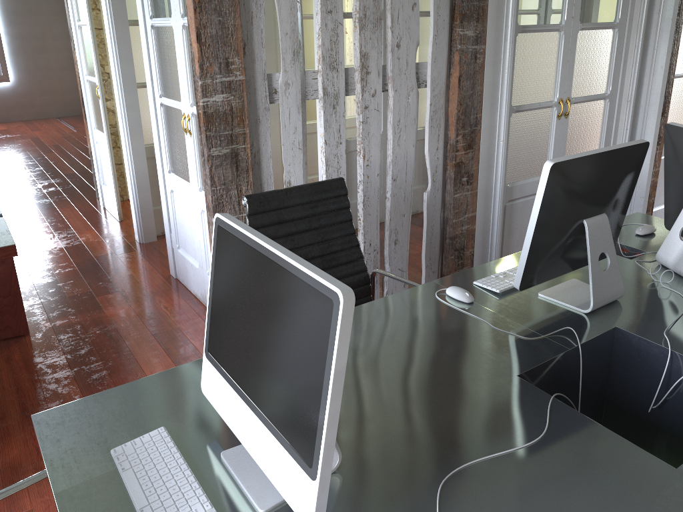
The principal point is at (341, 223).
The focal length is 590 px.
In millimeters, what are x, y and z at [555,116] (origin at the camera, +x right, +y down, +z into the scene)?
(1227, -611, 3381)

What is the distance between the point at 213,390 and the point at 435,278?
2043 millimetres

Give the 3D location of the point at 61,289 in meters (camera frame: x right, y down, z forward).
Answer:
(-1.79, 0.42, 3.76)

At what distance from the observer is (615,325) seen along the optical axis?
1.72 m

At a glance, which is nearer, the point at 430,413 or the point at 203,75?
the point at 430,413

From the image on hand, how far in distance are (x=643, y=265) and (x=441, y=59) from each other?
1.29 m

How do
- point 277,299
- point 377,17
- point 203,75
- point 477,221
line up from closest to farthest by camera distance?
point 277,299 → point 203,75 → point 377,17 → point 477,221

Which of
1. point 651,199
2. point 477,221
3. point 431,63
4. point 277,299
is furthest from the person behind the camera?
point 651,199

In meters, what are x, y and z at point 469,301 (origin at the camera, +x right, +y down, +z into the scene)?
(0.41, 0.25, 1.86)

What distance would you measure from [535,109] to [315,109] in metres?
4.43

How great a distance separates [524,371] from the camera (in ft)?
4.95

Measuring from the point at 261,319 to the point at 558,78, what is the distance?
9.18 ft

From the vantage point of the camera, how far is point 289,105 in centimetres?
240

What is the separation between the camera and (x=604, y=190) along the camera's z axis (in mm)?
1765

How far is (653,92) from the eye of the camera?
3658 millimetres

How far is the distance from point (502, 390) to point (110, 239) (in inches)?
153

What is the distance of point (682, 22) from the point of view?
3.65 metres

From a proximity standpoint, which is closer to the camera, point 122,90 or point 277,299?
point 277,299

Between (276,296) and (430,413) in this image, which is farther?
(430,413)

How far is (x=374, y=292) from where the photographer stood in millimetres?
2375

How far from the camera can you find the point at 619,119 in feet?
12.2

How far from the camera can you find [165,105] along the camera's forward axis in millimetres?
3407

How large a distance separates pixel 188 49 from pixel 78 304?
67.0 inches
